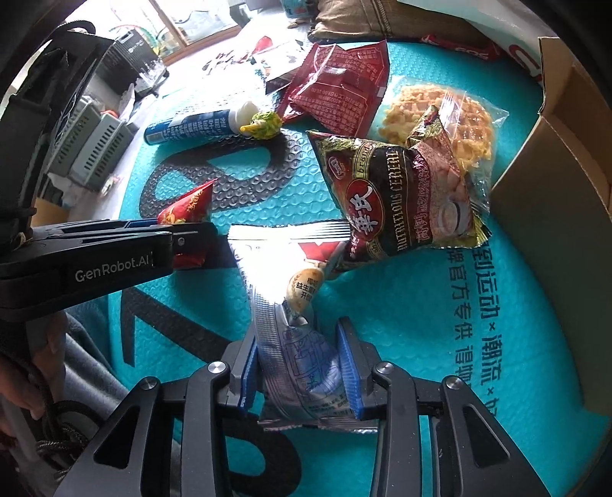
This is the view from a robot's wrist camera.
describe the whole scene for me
Various packaged snacks are spread over a teal surface with large black markings and Chinese text. A black gripper with blue pads is around a shiny pack at the front, and another black arm reaches in from the left. There's a cardboard box on the right and a cluttered area with grey baskets in the back left.
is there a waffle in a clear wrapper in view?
Yes, there's a waffle in a clear wrapper.
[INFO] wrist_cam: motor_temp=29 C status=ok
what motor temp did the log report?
The log reported a motor temp of 29 C.
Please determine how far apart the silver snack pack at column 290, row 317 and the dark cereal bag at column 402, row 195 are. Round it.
7 cm
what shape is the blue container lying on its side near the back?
It's a cylinder.
